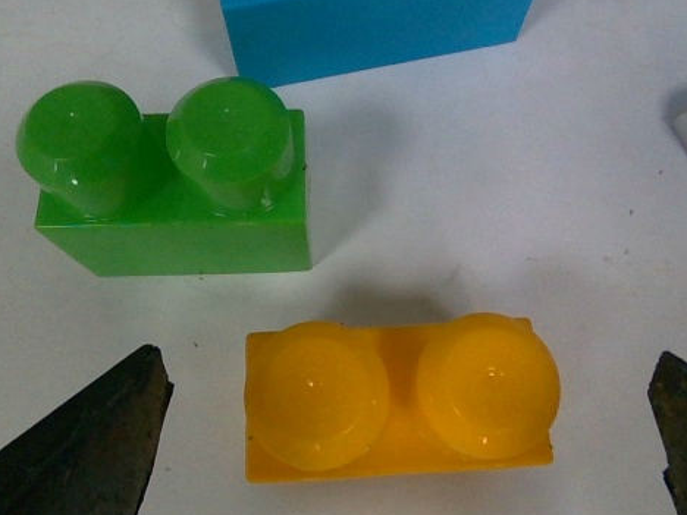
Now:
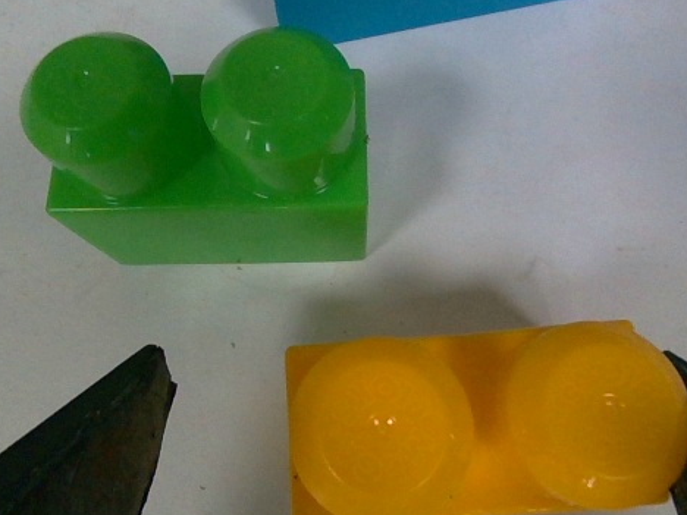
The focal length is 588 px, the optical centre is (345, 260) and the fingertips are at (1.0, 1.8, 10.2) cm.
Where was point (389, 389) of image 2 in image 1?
[322, 360]
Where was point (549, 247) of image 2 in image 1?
[470, 258]
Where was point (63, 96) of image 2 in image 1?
[53, 132]
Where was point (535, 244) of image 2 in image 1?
[457, 255]
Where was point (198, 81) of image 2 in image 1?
[164, 120]
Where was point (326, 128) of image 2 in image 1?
[268, 158]
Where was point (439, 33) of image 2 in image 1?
[375, 76]
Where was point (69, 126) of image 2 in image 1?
[57, 157]
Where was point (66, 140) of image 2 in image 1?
[54, 168]
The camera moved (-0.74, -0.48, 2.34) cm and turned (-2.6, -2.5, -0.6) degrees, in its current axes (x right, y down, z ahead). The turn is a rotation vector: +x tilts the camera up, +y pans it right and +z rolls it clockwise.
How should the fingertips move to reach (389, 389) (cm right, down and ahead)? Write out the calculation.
Match in image 1: (322, 360)
Lens distortion: small
Corrected for the turn = (322, 360) rotated by (2.6, 2.5, 0.6) degrees = (347, 333)
Parallax in y = 333 − 389 = -56 px
Pixels from centre = 333 − 260 = 73 px
Depth = (focal length × move down − pixels from centre × move ahead) ÷ parallax = (588 × (-0.48) − 73 × 2.34) ÷ (-56) = (-282.24 − 170.82) ÷ (-56) = -453.06 ÷ (-56) = 8.1 cm
Right of the camera = (x − centre x) × depth ÷ focal length = (389 − 345) × 8.1 ÷ 588 = 0.6 cm
Down from the camera = (y − centre y) × depth ÷ focal length = (389 − 260) × 8.1 ÷ 588 = 1.8 cm
From the fingertips = (right, down, depth) − fingertips = (0.6, 1.8, 8.1) − (1.0, 1.8, 10.2) = (-0.4, 0.0, -2.1) cm
Between the fingers? maybe
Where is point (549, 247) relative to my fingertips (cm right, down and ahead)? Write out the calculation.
Match in image 1: (470, 258)
Lens distortion: small
Corrected for the turn = (470, 258) rotated by (2.6, 2.5, 0.6) degrees = (497, 233)
Parallax in x = 497 − 549 = -52 px
Pixels from centre = 497 − 345 = 152 px
Depth = (focal length × move right − pixels from centre × move ahead) ÷ parallax = (588 × (-0.74) − 152 × 2.34) ÷ (-52) = (-435.12 − 355.68) ÷ (-52) = -790.8 ÷ (-52) = 15.2 cm
Right of the camera = (x − centre x) × depth ÷ focal length = (549 − 345) × 15.2 ÷ 588 = 5.3 cm
Down from the camera = (y − centre y) × depth ÷ focal length = (247 − 260) × 15.2 ÷ 588 = -0.3 cm
From the fingertips = (right, down, depth) − fingertips = (5.3, -0.3, 15.2) − (1.0, 1.8, 10.2) = (4.3, -2.1, 5.0) cm
Between the fingers? no
